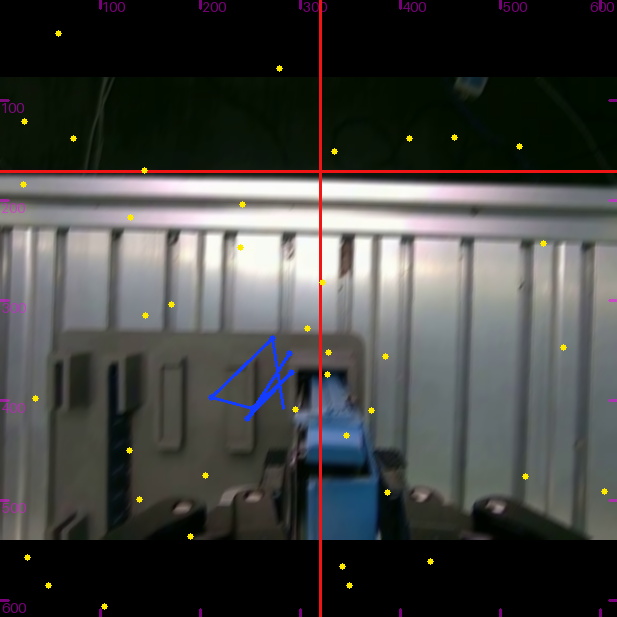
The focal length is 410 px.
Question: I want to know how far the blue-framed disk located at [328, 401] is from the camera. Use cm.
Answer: ~18.4 centimetres

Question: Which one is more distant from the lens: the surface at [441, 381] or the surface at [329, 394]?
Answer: the surface at [441, 381]

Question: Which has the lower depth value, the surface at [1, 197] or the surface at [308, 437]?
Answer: the surface at [308, 437]

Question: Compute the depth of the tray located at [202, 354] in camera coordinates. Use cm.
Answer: ~26.9 centimetres

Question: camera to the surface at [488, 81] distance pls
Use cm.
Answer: ~108.4 centimetres

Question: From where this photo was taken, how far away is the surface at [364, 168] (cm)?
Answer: ~109.5 centimetres

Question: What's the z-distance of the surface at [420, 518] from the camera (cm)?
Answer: ~10.8 centimetres

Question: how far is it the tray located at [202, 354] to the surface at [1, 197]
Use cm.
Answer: ~18.2 centimetres

